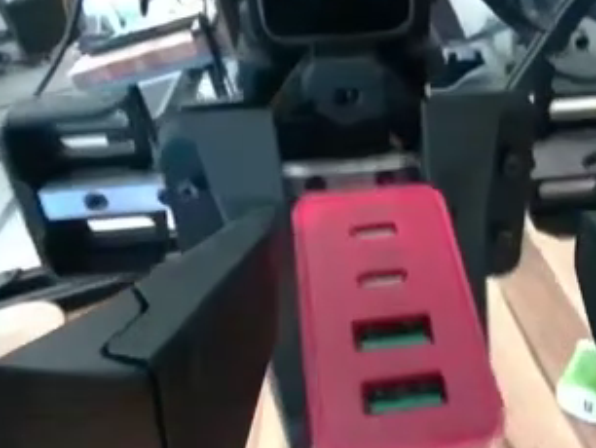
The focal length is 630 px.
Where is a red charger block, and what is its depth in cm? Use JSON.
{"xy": [404, 400], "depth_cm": 9.1}
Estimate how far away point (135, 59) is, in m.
1.618
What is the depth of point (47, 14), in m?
3.705
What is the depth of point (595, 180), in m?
0.195
